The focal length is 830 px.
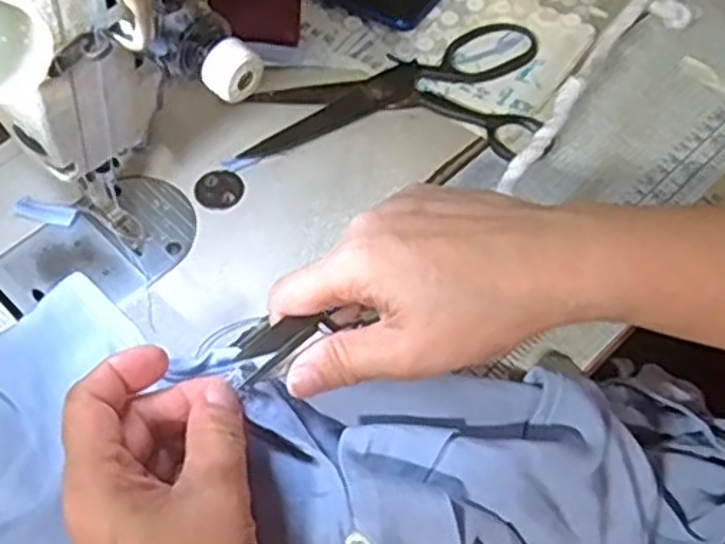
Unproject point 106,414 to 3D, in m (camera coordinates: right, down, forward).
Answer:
(-0.091, 0.050, 0.286)

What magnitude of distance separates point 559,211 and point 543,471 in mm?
106

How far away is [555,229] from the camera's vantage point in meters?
0.308

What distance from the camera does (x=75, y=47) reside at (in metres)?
0.265

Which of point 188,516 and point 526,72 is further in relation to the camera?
point 526,72

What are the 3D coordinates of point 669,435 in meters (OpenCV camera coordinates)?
(0.180, 0.097, 0.496)

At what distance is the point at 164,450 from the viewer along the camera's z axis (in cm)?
31.4

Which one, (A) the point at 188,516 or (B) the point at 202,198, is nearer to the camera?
(A) the point at 188,516

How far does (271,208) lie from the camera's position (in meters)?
0.416

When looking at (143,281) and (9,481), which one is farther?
(143,281)

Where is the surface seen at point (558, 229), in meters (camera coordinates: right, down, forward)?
(0.070, -0.015, 0.307)

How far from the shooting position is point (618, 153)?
44.2cm

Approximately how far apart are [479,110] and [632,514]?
21.9 centimetres

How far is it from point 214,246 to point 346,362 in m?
0.118

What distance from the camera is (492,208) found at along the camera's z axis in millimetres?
324

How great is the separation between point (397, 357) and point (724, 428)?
302mm

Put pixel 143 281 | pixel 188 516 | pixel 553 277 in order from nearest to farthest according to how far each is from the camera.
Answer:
1. pixel 188 516
2. pixel 553 277
3. pixel 143 281

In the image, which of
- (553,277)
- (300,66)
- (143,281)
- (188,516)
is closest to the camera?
(188,516)

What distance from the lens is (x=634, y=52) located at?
0.483 metres

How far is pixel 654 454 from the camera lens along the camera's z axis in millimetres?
483

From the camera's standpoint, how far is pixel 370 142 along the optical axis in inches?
17.23

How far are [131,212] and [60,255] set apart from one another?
0.040m

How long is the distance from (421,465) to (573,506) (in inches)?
3.09
